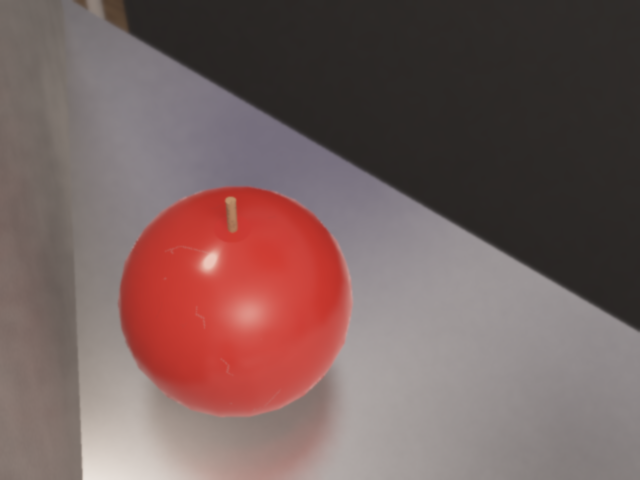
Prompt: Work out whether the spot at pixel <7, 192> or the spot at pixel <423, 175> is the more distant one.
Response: The spot at pixel <423, 175>.

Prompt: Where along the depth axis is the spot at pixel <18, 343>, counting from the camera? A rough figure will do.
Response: 0.14 m.

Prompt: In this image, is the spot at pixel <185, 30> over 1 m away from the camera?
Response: No.

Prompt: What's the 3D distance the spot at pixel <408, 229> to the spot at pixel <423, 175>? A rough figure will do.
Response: 0.47 m.

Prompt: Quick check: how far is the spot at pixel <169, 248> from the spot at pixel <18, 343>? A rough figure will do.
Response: 0.04 m.

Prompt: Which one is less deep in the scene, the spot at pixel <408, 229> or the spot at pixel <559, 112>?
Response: The spot at pixel <408, 229>.

